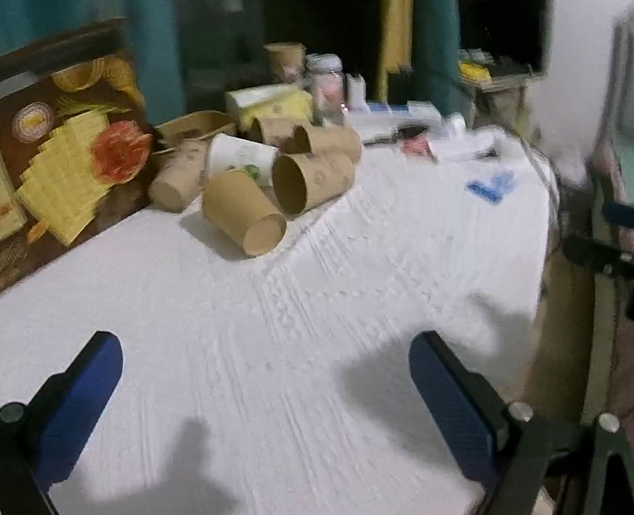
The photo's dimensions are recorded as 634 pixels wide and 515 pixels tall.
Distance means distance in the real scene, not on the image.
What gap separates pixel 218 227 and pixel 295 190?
0.10 metres

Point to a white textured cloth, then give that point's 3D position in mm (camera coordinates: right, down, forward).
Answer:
(327, 301), at (10, 40, 328)

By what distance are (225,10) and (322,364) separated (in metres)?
1.34

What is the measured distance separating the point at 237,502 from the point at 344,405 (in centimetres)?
10.2

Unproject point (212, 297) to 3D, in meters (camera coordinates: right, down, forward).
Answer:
(-0.098, 0.038, 0.330)

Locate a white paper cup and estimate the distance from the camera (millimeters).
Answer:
(239, 157), 441 millimeters

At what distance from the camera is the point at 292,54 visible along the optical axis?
2.002ft

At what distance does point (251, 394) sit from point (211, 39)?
132.7 centimetres

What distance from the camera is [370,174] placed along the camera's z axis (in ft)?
1.65

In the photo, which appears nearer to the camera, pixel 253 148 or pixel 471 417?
pixel 471 417

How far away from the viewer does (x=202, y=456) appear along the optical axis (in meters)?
0.21

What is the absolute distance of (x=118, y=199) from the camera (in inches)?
16.19

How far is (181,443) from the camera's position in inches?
8.64

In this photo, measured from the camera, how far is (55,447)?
6.0 centimetres

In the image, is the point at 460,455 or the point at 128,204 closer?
the point at 460,455

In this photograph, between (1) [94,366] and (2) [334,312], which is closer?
(1) [94,366]

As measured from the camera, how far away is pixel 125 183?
41.0 cm

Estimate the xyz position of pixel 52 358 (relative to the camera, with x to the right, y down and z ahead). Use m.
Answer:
(-0.237, 0.099, 0.259)

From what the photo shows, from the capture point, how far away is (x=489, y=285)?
340mm

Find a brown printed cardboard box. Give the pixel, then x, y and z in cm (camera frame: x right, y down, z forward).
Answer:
(14,166), at (-31.8, -9.4, 27.7)
